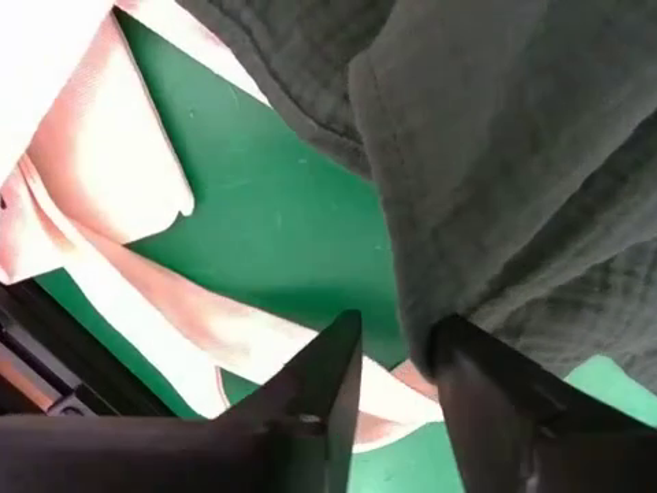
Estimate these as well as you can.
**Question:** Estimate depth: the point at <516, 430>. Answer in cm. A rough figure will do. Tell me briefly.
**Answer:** The camera is 6 centimetres from the point at <516, 430>.

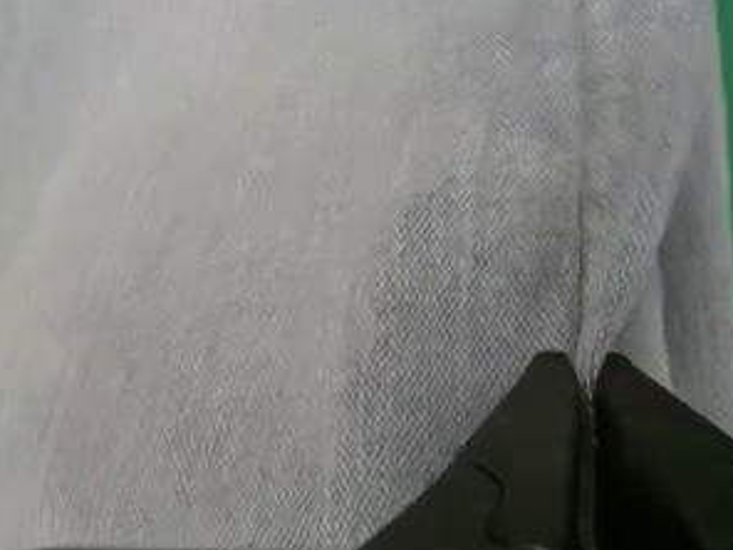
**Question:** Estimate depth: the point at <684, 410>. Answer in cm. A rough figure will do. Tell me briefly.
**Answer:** The camera is 8 centimetres from the point at <684, 410>.

